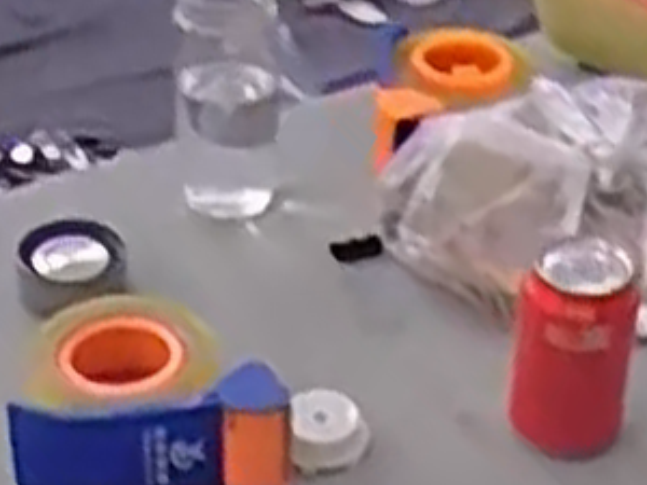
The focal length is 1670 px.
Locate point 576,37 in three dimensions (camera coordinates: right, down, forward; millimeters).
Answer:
(182, -147, 1194)

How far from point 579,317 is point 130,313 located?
251 mm

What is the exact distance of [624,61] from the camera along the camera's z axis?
1180mm

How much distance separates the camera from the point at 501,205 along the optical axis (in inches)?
40.35

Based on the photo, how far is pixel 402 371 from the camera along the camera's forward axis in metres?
1.04

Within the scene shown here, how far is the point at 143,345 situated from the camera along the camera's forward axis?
0.93 metres

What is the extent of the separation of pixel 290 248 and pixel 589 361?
286 mm

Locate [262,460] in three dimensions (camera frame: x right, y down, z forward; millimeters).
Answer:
(-32, 114, 876)

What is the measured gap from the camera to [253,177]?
117.1 cm

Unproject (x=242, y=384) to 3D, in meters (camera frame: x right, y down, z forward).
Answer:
(-0.041, 0.073, 0.857)

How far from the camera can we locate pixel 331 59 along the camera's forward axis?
1414mm

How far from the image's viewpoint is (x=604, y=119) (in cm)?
102.8

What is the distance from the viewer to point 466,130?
1036mm

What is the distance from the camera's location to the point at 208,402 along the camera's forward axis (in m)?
0.86
